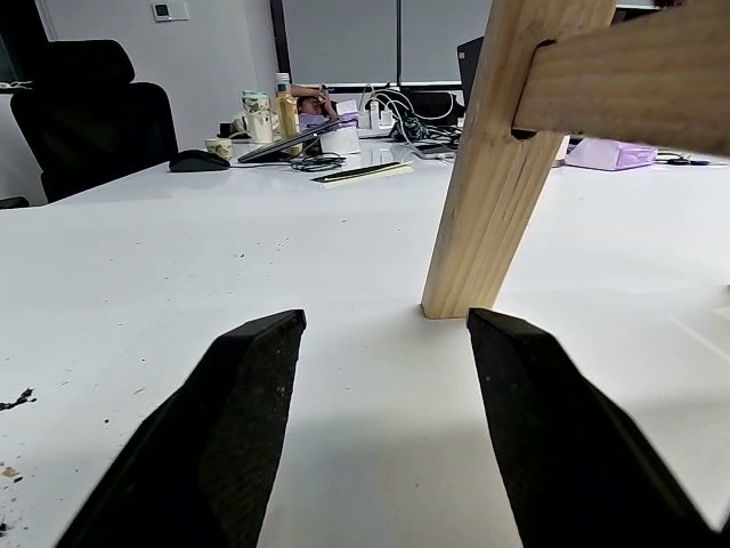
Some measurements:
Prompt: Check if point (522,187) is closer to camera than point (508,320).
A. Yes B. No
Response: B

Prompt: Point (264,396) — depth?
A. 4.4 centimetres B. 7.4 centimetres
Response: B

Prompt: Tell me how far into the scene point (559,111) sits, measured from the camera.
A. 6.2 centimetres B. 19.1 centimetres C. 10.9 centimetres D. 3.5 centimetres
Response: C

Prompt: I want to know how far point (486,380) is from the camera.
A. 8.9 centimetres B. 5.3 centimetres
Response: A

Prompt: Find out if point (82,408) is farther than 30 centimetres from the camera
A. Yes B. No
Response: B

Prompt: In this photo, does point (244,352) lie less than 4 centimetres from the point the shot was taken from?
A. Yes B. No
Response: B

